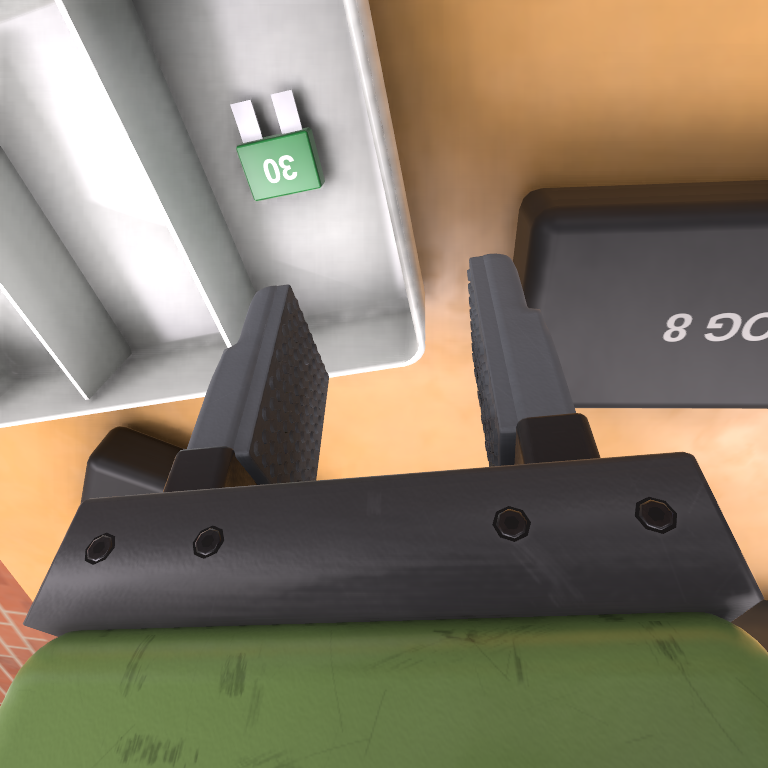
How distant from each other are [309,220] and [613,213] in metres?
0.119

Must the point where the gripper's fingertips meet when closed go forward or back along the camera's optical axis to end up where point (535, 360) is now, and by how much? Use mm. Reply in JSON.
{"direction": "back", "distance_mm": 44}

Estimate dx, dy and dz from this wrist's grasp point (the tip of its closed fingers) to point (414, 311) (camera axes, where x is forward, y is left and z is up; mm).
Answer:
(41, -10, 10)

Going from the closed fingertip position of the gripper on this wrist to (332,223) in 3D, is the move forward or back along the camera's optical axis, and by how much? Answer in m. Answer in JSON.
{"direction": "forward", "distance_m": 0.070}

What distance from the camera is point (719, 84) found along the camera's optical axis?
0.541 feet

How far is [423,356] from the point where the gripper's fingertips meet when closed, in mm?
113

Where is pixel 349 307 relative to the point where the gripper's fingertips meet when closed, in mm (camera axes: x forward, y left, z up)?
(94, 18, 21)

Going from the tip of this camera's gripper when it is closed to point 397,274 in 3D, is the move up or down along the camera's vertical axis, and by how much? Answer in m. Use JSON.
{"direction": "up", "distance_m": 0.034}

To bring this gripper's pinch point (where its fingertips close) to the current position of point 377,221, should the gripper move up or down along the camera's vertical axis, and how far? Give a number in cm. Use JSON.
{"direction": "up", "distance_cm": 5.3}

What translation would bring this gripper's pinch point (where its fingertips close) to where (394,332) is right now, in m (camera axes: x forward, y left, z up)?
(0.075, -0.003, 0.006)

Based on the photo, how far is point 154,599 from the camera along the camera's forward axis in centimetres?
6.3

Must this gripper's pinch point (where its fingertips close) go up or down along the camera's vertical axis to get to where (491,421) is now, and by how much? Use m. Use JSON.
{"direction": "down", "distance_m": 0.024}

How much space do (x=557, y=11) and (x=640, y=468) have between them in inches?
6.61

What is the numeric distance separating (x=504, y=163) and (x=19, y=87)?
0.624ft

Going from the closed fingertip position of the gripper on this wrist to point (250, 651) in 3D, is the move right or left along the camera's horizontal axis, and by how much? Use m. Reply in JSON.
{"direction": "left", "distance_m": 0.018}

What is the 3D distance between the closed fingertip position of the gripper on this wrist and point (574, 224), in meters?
0.080

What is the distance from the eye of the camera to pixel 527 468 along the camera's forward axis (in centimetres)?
6.6

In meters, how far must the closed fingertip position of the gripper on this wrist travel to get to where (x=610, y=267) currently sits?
0.091

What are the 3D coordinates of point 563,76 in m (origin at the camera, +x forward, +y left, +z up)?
(0.167, -0.065, 0.111)

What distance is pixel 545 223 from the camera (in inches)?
6.35
